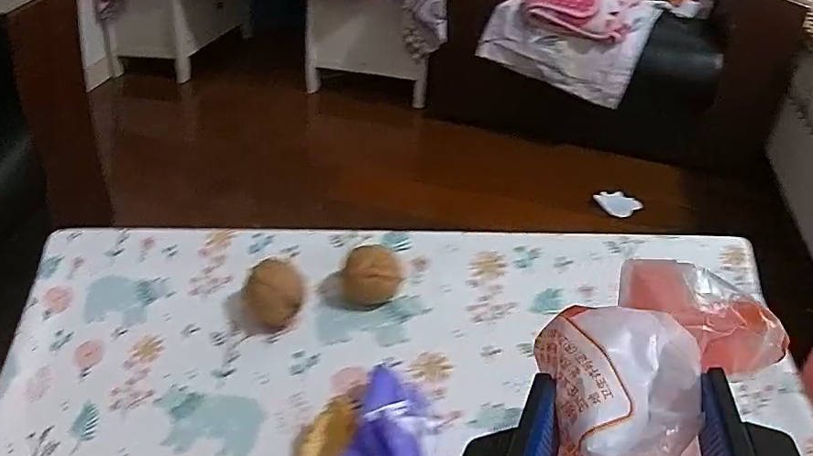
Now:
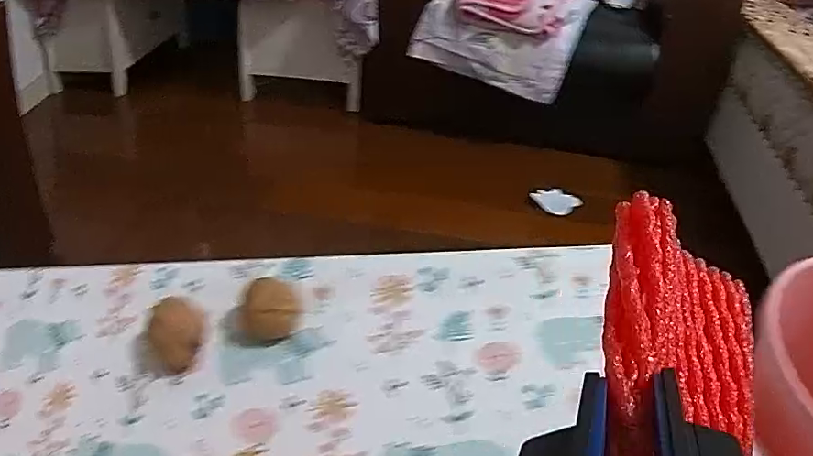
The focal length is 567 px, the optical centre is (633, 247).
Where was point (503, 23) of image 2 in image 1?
[571, 27]
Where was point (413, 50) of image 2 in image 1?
[481, 50]
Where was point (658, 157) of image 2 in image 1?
[718, 166]
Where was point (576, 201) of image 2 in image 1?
[637, 205]
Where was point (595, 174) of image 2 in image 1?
[656, 179]
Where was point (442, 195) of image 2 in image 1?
[506, 193]
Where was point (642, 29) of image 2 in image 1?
[706, 39]
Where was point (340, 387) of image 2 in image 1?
[438, 351]
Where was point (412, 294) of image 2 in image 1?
[507, 270]
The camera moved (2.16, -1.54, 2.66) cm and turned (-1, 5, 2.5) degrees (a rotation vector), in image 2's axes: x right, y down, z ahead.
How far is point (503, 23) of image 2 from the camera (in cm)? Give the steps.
Same point in image 1: (571, 27)
Lens distortion: too large to triangulate
Estimated depth ≈ 119.3 cm
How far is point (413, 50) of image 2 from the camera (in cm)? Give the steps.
Same point in image 1: (481, 50)
Lens distortion: too large to triangulate
Estimated depth ≈ 121.8 cm
